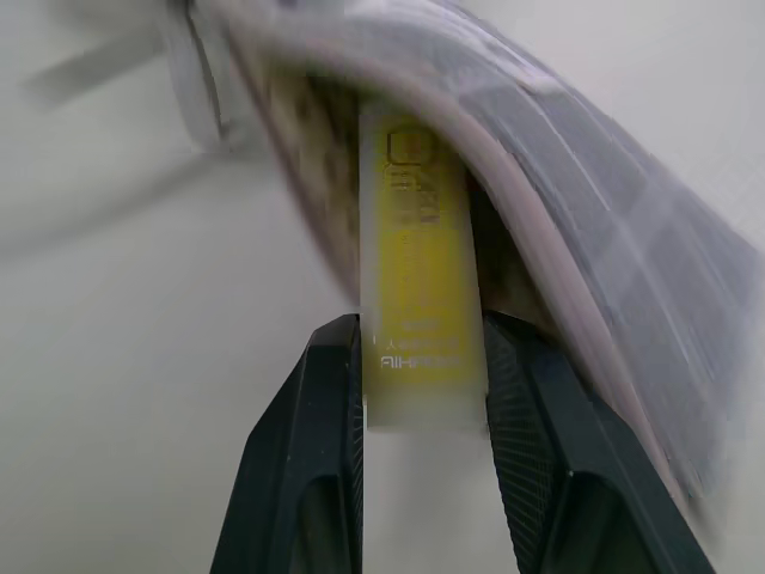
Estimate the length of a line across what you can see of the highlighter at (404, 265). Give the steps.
True span ≈ 2.3 cm
Edge pixels: (360, 267), (474, 264)
Apparent span = sqrt((474 - 360)^2 + (267 - 264)^2) = 114 px
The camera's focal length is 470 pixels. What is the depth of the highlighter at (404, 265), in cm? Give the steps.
Depth = focal length * true span / apparent span = 470 * 2.3 / 114 = 9.5 cm
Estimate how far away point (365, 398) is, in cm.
8.6
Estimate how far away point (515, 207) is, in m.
0.079
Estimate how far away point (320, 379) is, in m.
0.071
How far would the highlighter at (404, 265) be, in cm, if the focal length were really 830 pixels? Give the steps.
Depth = focal length * true span / apparent span = 830 * 2.3 / 114 = 16.7 cm
